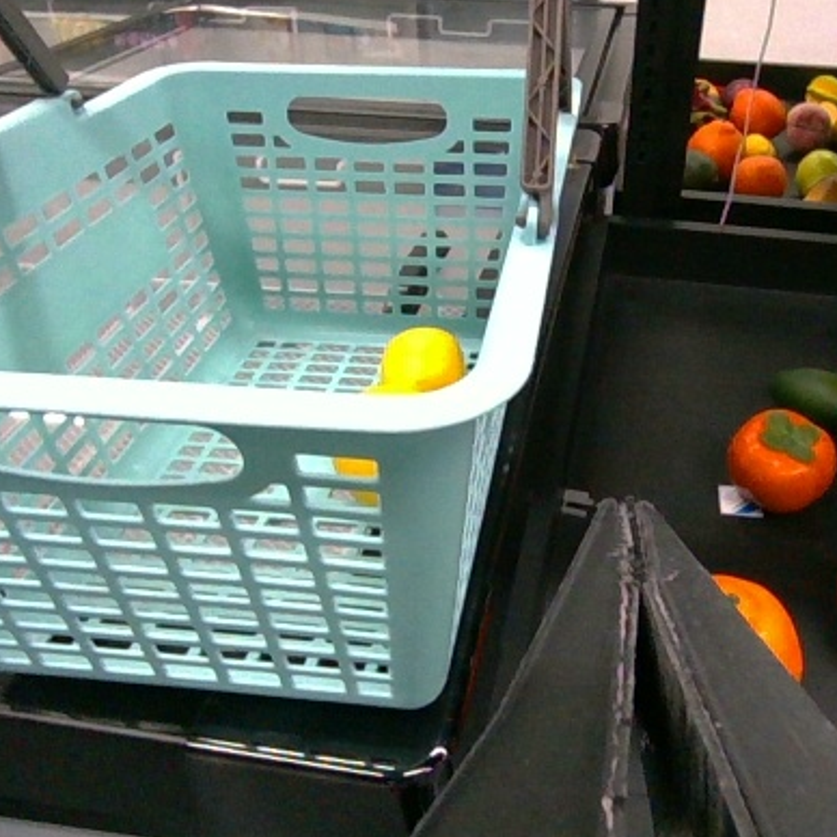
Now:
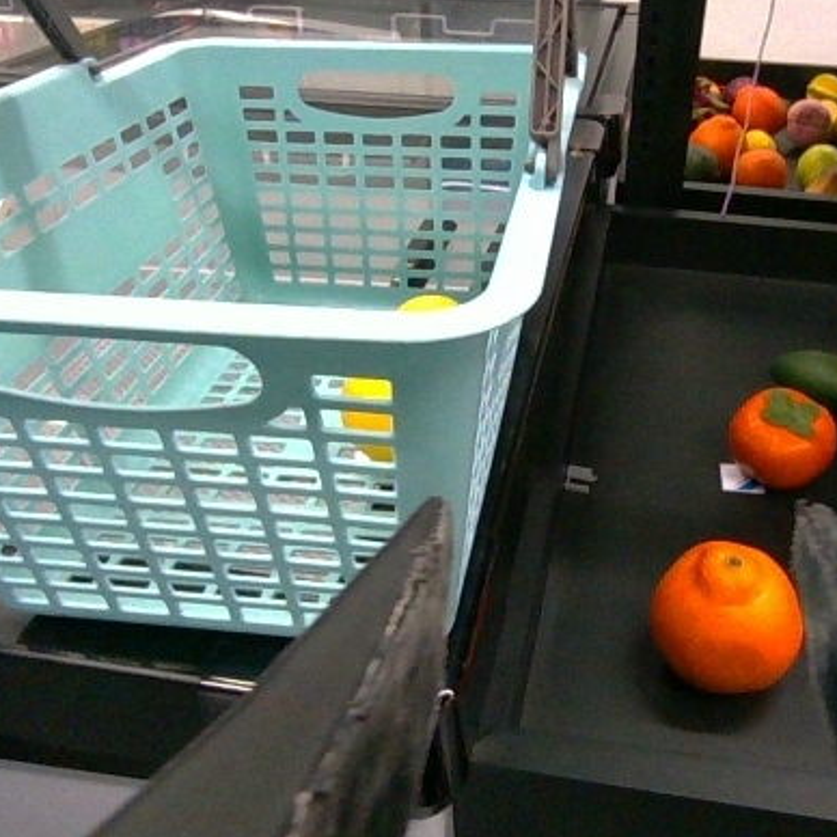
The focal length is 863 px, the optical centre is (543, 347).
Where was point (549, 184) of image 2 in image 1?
[541, 238]
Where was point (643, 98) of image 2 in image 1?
[641, 108]
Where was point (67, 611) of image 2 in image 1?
[50, 670]
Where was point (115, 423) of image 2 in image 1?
[92, 496]
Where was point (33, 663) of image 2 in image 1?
[16, 724]
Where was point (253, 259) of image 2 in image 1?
[243, 286]
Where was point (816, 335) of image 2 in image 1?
[816, 349]
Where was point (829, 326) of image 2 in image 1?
[829, 339]
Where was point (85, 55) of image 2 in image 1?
[67, 86]
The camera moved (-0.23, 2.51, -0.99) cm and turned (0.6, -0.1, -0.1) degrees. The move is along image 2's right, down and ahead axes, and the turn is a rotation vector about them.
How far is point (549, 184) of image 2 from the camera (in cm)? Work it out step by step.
Same point in image 1: (541, 238)
Lens distortion: small
Without the rotation = (541, 238) rotated by (-0.6, 0.1, 0.1) degrees = (543, 247)
Parallax in y = 247 − 184 = 63 px
Pixels from centre = 247 − 347 = -100 px
Depth = (focal length × move down − pixels from centre × move ahead) / parallax = (863 × 2.51 − (-100) × (-0.99)) / 63 = (2166.13 − 99) / 63 = 2067.13 / 63 = 32.8 cm
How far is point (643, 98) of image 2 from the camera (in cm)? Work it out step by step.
Same point in image 1: (641, 108)
Lens distortion: small
Without the rotation = (641, 108) rotated by (-0.6, 0.1, 0.1) degrees = (643, 118)
Parallax in y = 118 − 98 = 20 px
Pixels from centre = 118 − 347 = -229 px
Depth = (focal length × move down − pixels from centre × move ahead) / parallax = (863 × 2.51 − (-229) × (-0.99)) / 20 = (2166.13 − 226.71) / 20 = 1939.42 / 20 = 97.0 cm
